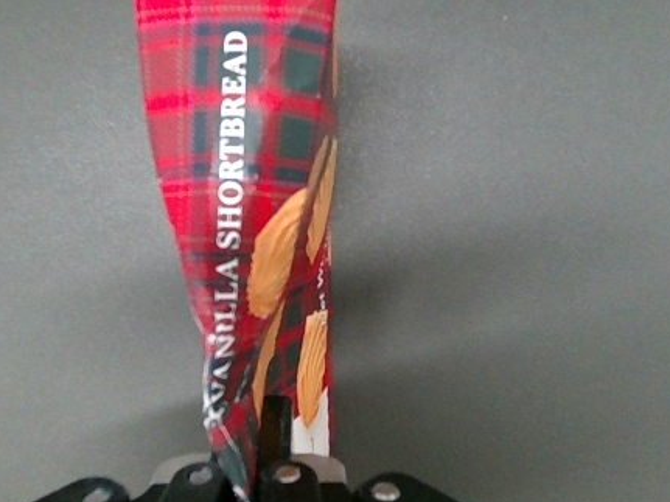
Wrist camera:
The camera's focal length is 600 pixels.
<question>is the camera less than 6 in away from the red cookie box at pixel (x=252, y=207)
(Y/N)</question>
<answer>Y</answer>
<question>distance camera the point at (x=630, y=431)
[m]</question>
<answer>0.233 m</answer>
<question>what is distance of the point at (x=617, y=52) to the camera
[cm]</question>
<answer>22.2 cm</answer>
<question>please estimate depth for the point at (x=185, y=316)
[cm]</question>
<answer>22.5 cm</answer>
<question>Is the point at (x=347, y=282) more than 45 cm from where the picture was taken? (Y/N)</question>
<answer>N</answer>
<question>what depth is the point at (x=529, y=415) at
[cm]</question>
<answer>23.1 cm</answer>
